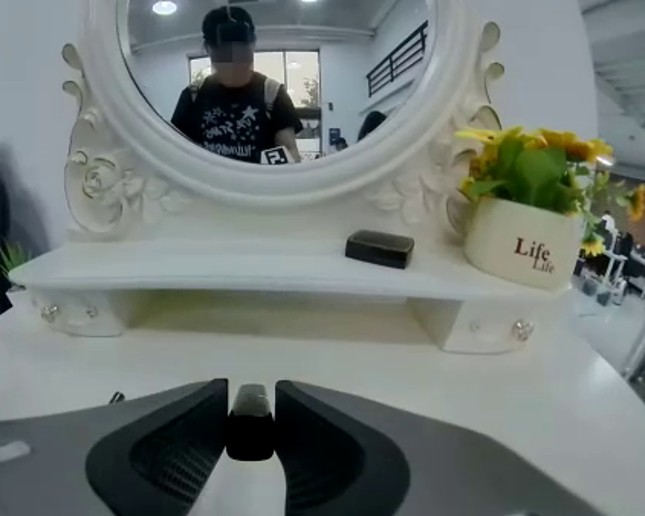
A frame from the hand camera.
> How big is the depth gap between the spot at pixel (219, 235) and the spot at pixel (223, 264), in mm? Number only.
73
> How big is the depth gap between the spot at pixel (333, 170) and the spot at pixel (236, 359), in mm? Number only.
52
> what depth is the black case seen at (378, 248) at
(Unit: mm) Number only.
235
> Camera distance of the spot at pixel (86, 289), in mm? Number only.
163
